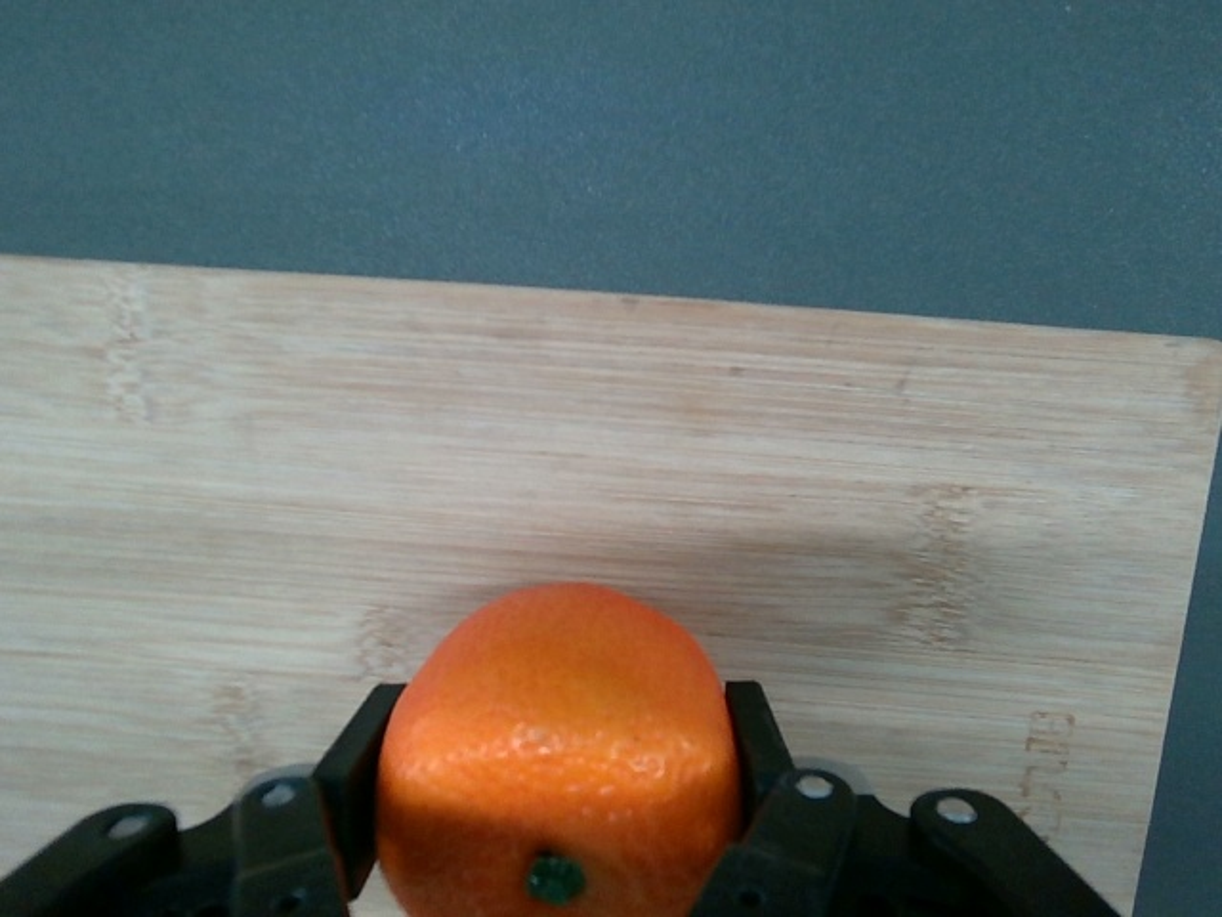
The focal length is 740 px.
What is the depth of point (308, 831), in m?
0.100
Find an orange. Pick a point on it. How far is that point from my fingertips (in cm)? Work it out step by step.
Where the fingertips would meet: at (570, 746), depth ≈ 16.4 cm
Orange: at (558, 768), depth ≈ 11.4 cm
Ahead = object depth - fingertip depth = 11.4 - 16.4 = -5.0 cm
Right of the fingertips ≈ 0.1 cm
Down from the fingertips ≈ -1.6 cm
Distance = √(ahead² + right² + down²) = √((-5.0)² + 0.1² + (-1.6)²) = 5.3 cm
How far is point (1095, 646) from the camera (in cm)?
16.3
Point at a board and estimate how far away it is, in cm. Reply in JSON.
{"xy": [913, 524], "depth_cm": 16.1}
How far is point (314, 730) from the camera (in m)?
0.173
